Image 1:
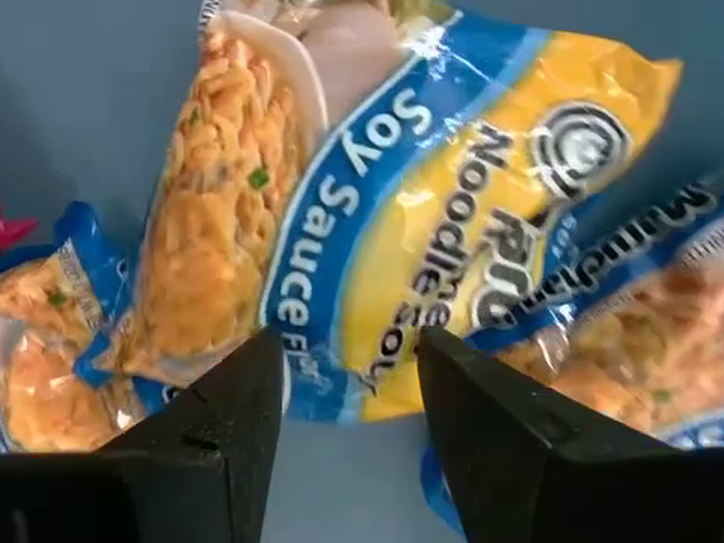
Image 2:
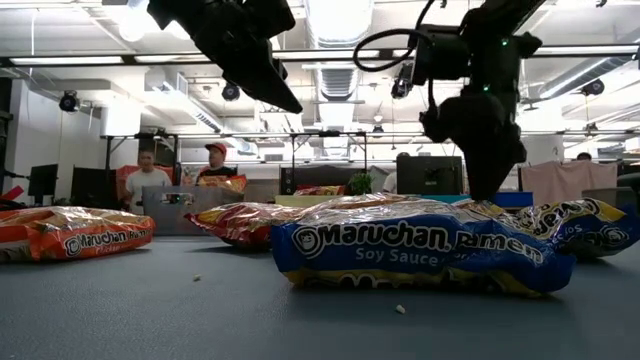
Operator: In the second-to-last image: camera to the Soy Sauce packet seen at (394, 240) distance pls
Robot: 10.7 centimeters
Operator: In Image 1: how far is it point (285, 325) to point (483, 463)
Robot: 5.0 centimeters
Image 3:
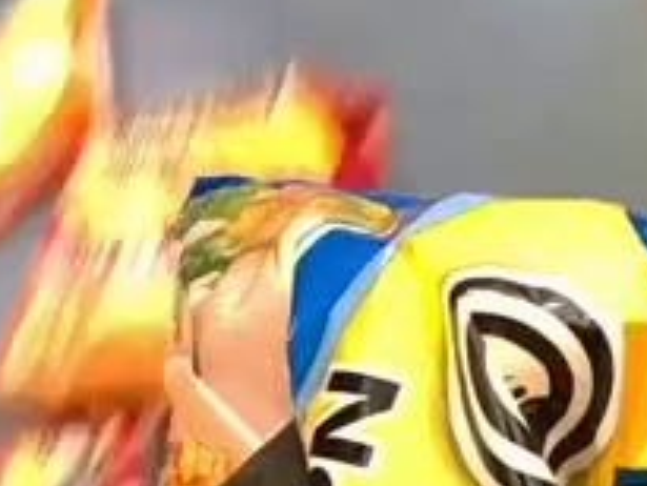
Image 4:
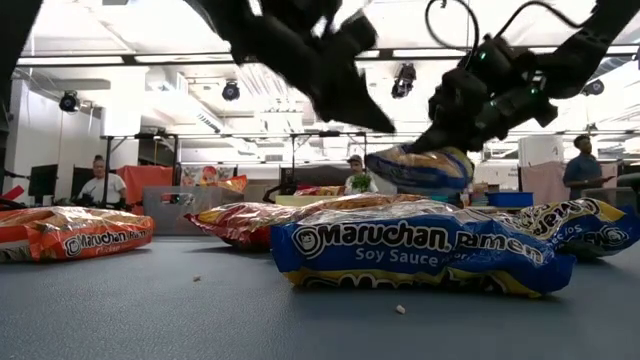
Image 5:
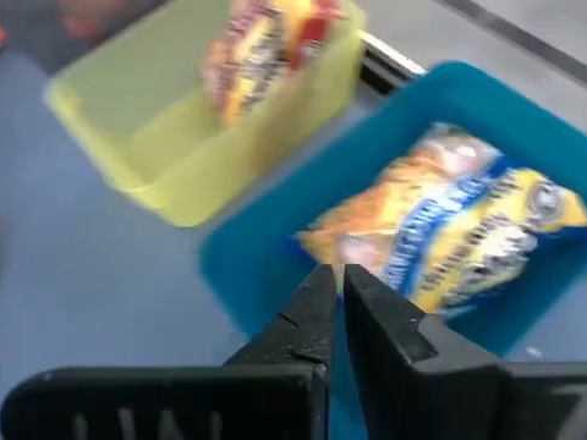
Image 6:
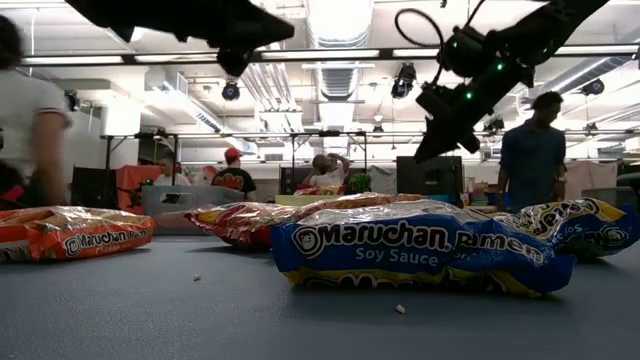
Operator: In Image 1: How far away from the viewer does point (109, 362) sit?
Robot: 12.7 centimeters
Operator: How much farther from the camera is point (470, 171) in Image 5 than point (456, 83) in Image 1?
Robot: 9.7 centimeters
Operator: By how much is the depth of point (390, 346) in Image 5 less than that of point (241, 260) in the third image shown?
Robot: 5.9 centimeters
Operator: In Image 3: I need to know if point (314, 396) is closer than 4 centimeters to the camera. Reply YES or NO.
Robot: NO
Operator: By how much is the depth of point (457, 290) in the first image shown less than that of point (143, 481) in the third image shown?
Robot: 14.7 centimeters
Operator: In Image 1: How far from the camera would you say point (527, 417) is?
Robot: 7.0 centimeters
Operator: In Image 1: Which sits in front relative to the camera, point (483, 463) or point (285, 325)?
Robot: point (483, 463)
